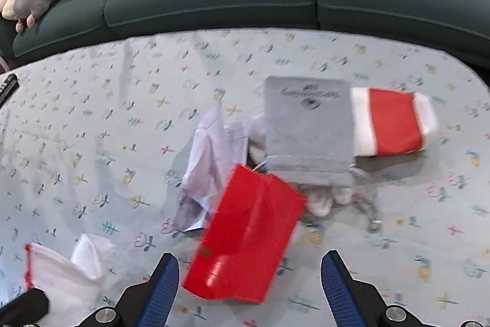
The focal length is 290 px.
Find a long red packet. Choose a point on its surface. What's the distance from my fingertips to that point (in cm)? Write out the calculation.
Where the fingertips would meet: pixel (252, 266), depth ≈ 12.9 cm
Long red packet: pixel (239, 253), depth ≈ 17.3 cm
Ahead = object depth - fingertip depth = 17.3 - 12.9 = 4.4 cm
Right of the fingertips ≈ -0.8 cm
Down from the fingertips ≈ 0.4 cm
Straight-line distance = √(ahead² + right² + down²) = √(4.4² + (-0.8)² + 0.4²) = 4.5 cm
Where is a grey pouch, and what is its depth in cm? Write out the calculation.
Location: (308, 111)
Edge pixels: (266, 131), (353, 131)
Size in the image = 353 - 266 = 87 px
True size ≈ 7.1 cm
Depth = focal length · true size / size in the image = 290 · 7.1 / 87 = 23.7 cm
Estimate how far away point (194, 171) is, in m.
0.223
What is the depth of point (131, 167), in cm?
28.9
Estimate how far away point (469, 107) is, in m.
0.257
